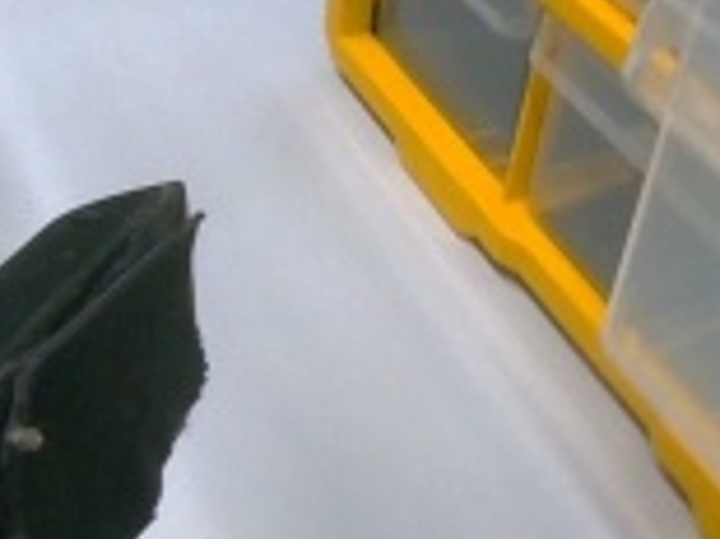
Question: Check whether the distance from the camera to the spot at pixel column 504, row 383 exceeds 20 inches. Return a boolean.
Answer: false

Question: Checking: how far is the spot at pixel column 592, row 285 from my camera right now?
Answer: approx. 34.0 centimeters

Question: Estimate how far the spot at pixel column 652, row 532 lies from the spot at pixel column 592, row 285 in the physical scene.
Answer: approx. 8.3 centimeters

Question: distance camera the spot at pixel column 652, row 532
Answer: approx. 30.2 centimeters

